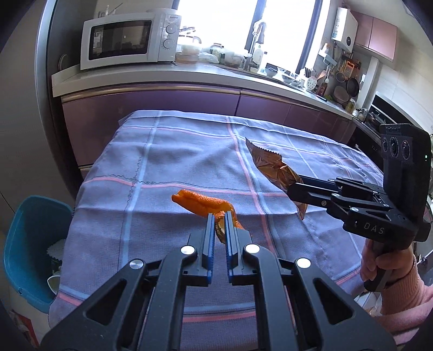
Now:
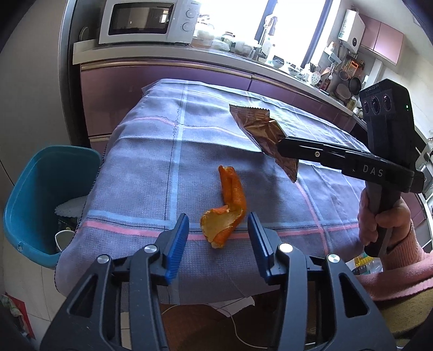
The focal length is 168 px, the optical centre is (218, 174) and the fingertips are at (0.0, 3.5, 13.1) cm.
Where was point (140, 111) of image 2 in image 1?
[101, 166]
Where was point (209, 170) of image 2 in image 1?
[160, 246]
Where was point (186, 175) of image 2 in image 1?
[136, 254]
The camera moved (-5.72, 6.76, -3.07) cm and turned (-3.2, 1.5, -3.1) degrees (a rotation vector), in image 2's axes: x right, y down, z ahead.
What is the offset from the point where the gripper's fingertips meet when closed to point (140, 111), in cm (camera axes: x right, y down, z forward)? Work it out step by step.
Same point in image 1: (101, 166)
Lens distortion: too large to triangulate
Depth ≈ 23.2 cm
Right of the camera ≈ -12.3 cm
Down from the camera ≈ -10.1 cm
Offset = (right, down, depth) − fingertips = (-12.3, -10.1, 23.2) − (0.0, 3.5, 13.1) = (-12.3, -13.6, 10.1) cm
Is that point where the fingertips would close? no
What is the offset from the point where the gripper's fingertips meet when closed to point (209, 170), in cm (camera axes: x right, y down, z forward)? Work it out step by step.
Same point in image 1: (160, 246)
Lens distortion: too large to triangulate
Depth ≈ 18.4 cm
Right of the camera = (x − centre x) × depth / focal length = (209 − 218) × 18.4 / 168 = -1.0 cm
Down from the camera = (y − centre y) × depth / focal length = (170 − 174) × 18.4 / 168 = -0.4 cm
Offset = (right, down, depth) − fingertips = (-1.0, -0.4, 18.4) − (0.0, 3.5, 13.1) = (-1.0, -3.9, 5.3) cm
Is that point where the fingertips would close? no
